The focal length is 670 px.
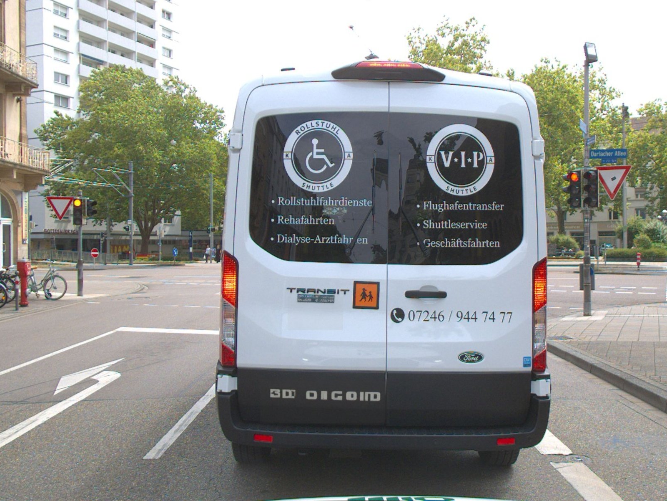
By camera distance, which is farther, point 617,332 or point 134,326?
point 134,326

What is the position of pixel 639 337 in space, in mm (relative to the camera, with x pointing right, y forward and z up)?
(4699, 10147, -1276)

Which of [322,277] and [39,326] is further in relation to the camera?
[39,326]

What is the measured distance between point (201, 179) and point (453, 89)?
74807 millimetres

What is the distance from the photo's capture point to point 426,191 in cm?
379

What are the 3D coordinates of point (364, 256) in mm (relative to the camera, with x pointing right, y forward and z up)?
(177, 3777, -30)

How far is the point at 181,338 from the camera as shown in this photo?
11687mm

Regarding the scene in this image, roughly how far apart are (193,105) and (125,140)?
35.2 feet

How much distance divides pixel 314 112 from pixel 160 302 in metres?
17.0

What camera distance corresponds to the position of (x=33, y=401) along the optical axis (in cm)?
715

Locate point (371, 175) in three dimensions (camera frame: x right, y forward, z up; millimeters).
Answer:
(219, 3827, 409)

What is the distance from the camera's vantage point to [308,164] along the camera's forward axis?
376 cm

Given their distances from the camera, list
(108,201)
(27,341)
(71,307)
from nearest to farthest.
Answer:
(27,341)
(71,307)
(108,201)

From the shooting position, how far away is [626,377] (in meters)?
7.42

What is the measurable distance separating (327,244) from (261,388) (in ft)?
2.75

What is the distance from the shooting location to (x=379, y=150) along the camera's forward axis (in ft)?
12.4

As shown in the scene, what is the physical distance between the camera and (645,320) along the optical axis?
42.9ft

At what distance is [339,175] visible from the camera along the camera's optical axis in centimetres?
373

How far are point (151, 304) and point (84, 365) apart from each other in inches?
400

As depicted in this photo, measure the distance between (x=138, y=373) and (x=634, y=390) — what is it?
588cm

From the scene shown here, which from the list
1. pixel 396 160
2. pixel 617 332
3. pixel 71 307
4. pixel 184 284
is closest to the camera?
pixel 396 160

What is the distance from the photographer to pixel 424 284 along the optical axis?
3.73m

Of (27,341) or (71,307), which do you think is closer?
(27,341)
